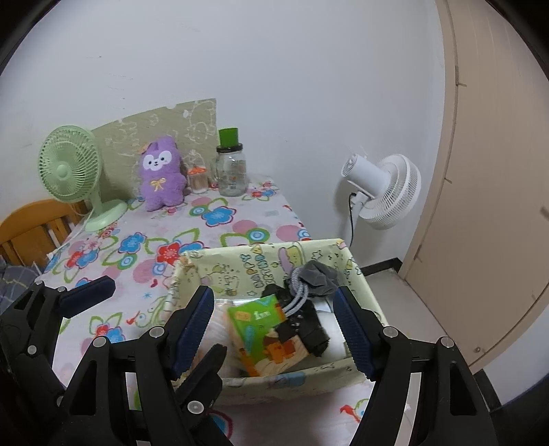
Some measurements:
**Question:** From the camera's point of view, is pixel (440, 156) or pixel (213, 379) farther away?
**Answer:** pixel (440, 156)

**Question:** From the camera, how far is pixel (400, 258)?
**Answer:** 122.0 cm

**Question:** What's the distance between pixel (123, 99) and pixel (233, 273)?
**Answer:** 65.7 cm

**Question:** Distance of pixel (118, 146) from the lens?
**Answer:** 51.4 cm

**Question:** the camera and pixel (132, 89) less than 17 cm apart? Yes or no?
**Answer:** no

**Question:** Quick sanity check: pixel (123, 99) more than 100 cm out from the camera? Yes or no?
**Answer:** no

